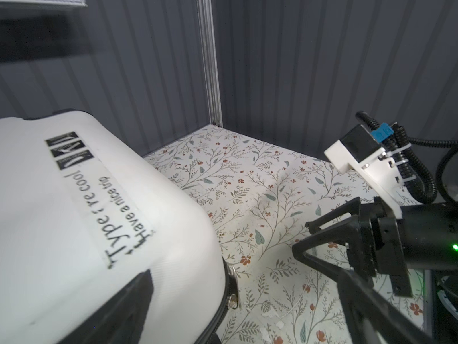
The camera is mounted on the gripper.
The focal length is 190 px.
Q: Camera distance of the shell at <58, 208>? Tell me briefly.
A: In camera coordinates, the shell at <58, 208> has a depth of 0.138 m.
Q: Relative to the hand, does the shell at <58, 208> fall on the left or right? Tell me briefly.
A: With the gripper as reference, the shell at <58, 208> sits to the left.
